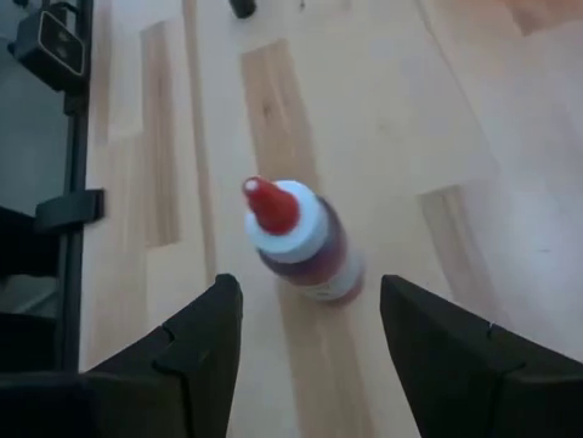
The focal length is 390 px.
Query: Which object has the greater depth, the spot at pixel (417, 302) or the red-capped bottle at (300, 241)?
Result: the red-capped bottle at (300, 241)
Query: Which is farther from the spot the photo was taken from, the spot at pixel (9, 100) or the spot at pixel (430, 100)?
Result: the spot at pixel (9, 100)
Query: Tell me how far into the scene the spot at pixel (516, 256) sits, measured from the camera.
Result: ~0.198 metres
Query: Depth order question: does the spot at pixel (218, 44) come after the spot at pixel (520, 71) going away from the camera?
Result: yep
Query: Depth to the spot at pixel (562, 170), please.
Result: ~0.206 metres
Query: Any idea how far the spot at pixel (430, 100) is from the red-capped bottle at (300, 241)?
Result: ~0.151 metres
